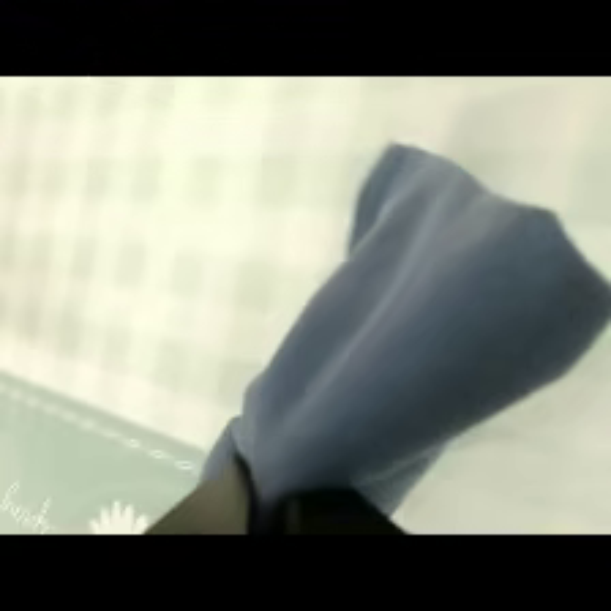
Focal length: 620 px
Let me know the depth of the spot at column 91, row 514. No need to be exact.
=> Close to 62 centimeters.
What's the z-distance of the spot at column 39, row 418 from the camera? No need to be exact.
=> About 68 centimeters.
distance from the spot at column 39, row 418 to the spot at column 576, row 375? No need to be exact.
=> It comes to 54 centimeters.
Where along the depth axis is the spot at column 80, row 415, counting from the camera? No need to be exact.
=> Approximately 63 centimeters.
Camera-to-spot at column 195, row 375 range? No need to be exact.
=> Approximately 53 centimeters.
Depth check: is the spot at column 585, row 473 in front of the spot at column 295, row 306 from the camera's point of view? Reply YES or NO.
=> YES.
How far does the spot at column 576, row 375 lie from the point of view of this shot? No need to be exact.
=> Close to 35 centimeters.
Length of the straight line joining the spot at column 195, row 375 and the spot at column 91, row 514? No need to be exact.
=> I get 20 centimeters.
